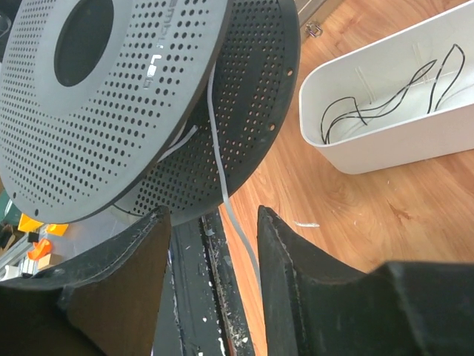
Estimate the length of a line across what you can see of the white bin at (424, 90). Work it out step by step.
Physical size: about 12.0 cm
Edges: (411, 27), (439, 155)
Size in pixels = sqrt((439 - 411)^2 + (155 - 27)^2) = 131 px
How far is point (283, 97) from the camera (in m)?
0.162
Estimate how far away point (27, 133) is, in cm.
18.5
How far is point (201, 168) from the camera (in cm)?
18.5
